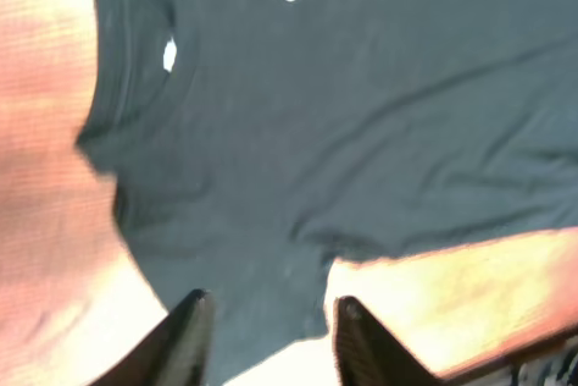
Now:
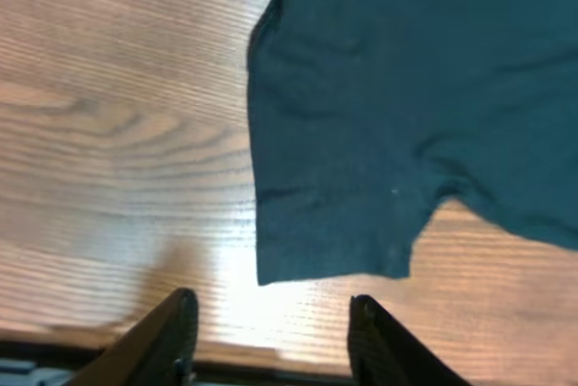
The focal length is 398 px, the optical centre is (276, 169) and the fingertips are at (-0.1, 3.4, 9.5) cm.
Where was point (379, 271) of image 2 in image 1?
[304, 337]
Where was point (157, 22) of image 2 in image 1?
[28, 240]
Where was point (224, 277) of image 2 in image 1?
out of view
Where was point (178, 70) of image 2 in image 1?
[64, 265]
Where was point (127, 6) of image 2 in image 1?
out of view
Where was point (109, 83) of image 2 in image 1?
[7, 303]
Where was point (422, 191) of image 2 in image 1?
[310, 262]
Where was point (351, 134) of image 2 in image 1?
[231, 248]
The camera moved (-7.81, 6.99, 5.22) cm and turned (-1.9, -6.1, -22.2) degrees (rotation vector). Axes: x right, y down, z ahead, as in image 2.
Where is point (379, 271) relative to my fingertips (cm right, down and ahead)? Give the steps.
In image 1: (304, 337)
Lens distortion: small
With the camera's turn undone = (304, 337) rotated by (1.9, 6.1, 22.2) degrees = (282, 329)
Shift in x = 282 - 379 = -97 px
Pixels from centre = 282 - 276 = 6 px
Depth = (focal length * move right - pixels from centre * move ahead) / shift = (398 * (-7.81) - 6 * 5.22) / (-97) = (-3108.38 - 31.32) / (-97) = -3139.7 / (-97) = 32.4 cm
Right of the camera ≈ 8.5 cm
Down from the camera ≈ 8.4 cm
Offset = (right, down, depth) - fingertips = (8.5, 8.4, 32.4) - (-0.1, 3.4, 9.5) = (8.6, 5.0, 22.9) cm
If I closed now, would that point be between the fingertips? no
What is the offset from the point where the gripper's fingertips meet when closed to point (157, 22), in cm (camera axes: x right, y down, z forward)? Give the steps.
In image 1: (28, 240)
Lens distortion: small
With the camera's turn undone = (28, 240) rotated by (1.9, 6.1, 22.2) degrees = (78, 138)
Shift in y = 138 - 22 = 116 px
Pixels from centre = 138 - 169 = -31 px
Depth = (focal length * move down - pixels from centre * move ahead) / shift = (398 * 6.99 - (-31) * 5.22) / 116 = (2782.02 - (-161.82)) / 116 = 2943.84 / 116 = 25.4 cm
Right of the camera = (x - centre x) * depth / focal length = (157 - 276) * 25.4 / 398 = -7.6 cm
Down from the camera = (y - centre y) * depth / focal length = (22 - 169) * 25.4 / 398 = -9.4 cm
Offset = (right, down, depth) - fingertips = (-7.6, -9.4, 25.4) - (-0.1, 3.4, 9.5) = (-7.5, -12.8, 15.9) cm
If I closed now, would that point be between the fingertips? no
